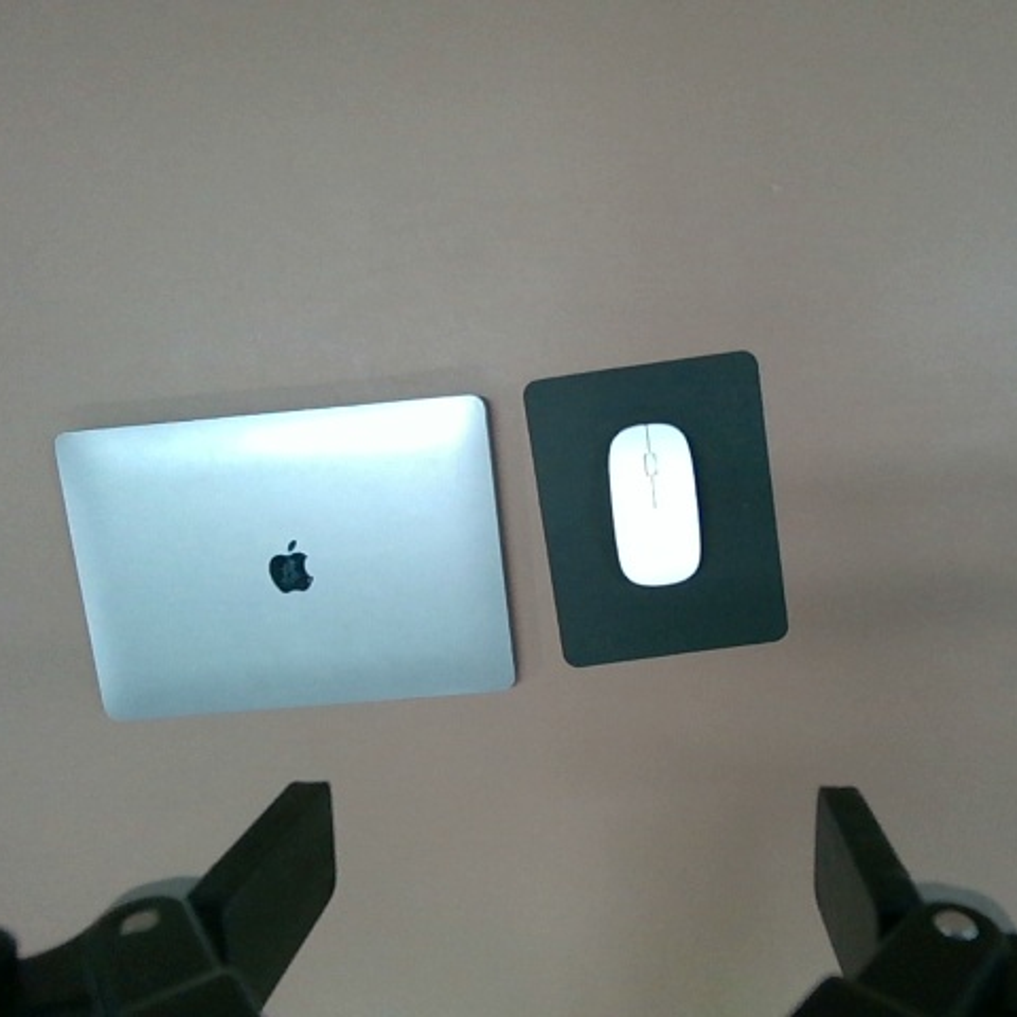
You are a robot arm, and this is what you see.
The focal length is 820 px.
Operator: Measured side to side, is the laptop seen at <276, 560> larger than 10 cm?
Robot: yes
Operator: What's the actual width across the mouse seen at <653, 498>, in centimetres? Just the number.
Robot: 5.7
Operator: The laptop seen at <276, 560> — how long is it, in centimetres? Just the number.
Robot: 30.3
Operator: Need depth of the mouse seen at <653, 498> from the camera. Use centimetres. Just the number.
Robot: 56.5
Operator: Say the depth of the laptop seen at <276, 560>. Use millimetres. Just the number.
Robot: 582
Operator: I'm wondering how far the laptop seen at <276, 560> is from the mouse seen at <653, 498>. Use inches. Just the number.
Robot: 10.7
